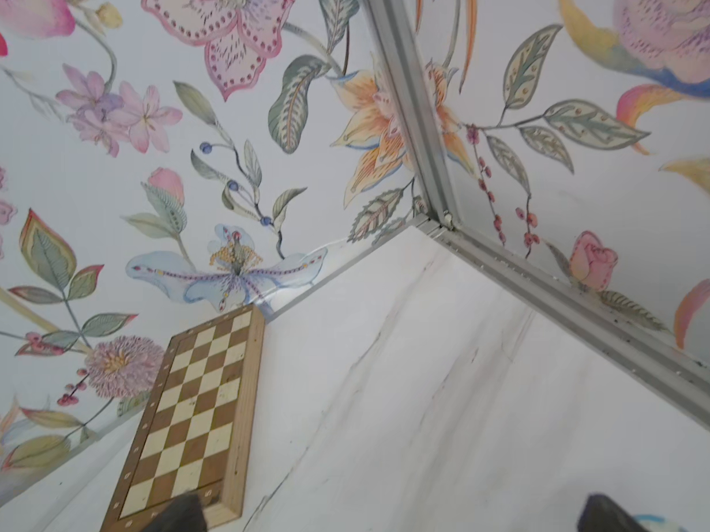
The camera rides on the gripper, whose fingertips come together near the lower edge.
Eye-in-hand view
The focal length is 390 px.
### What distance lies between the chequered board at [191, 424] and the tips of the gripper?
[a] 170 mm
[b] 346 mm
b

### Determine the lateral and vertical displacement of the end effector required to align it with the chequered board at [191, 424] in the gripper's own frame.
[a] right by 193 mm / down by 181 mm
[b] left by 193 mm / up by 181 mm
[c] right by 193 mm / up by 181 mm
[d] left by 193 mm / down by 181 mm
d

